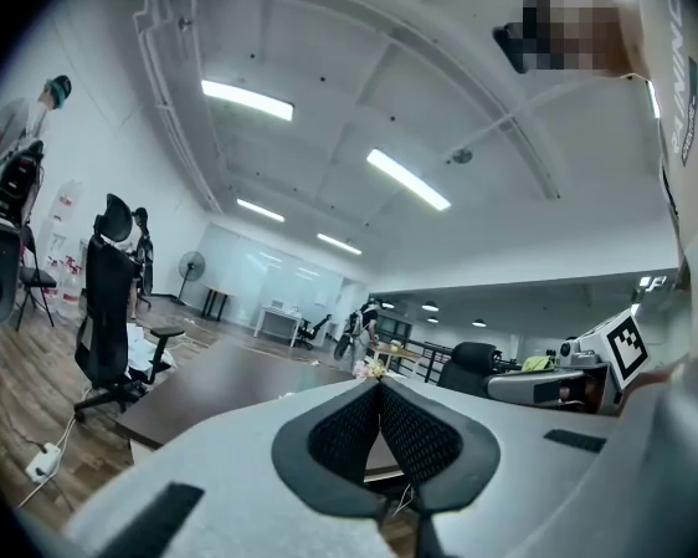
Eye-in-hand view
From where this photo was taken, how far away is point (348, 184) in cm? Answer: 391 centimeters
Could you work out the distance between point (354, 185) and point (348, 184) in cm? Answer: 15 centimeters
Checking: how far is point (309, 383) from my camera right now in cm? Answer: 64 centimeters
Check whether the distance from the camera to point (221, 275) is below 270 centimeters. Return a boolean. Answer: False
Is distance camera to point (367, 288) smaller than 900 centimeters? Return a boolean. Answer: True
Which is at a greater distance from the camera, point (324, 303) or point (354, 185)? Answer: Point (324, 303)
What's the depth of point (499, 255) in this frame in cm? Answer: 238 centimeters
